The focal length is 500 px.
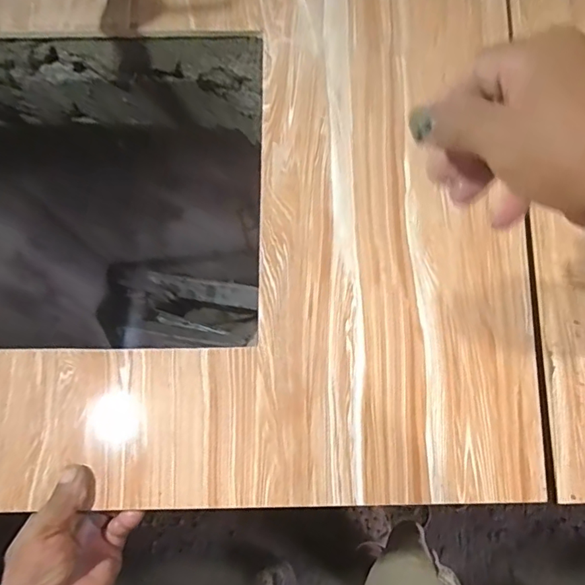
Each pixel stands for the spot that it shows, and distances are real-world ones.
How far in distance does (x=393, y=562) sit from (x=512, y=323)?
507 millimetres

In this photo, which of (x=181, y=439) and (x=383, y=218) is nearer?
(x=181, y=439)

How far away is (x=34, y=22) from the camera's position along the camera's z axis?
2.128ft

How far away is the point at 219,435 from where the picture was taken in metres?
0.44

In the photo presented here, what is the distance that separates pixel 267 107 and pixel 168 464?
0.37 m

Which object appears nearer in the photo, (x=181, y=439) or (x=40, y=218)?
(x=181, y=439)

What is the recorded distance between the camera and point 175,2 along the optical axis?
63.6 cm

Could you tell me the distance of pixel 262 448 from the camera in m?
0.43

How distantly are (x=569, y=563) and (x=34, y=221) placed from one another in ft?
4.90

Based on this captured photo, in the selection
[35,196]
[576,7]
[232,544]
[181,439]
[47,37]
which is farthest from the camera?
[232,544]

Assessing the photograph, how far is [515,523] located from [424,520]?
0.27 m

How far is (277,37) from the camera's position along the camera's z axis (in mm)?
599

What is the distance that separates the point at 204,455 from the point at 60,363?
0.16 m

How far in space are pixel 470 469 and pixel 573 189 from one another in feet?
0.87

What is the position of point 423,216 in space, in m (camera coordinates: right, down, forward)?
(0.130, -0.067, 0.500)

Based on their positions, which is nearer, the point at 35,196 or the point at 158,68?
the point at 158,68

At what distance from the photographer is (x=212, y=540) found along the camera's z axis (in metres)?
1.31

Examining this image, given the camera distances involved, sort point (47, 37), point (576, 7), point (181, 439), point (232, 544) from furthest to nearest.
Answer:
point (232, 544) > point (47, 37) > point (576, 7) > point (181, 439)

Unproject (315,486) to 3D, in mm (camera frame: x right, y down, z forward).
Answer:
(21, 172, 416)

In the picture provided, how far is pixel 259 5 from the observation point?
2.031 ft

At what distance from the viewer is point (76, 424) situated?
0.46m

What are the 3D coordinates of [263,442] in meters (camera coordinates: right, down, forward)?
(-0.025, 0.137, 0.434)

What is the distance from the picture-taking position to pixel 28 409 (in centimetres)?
47.3
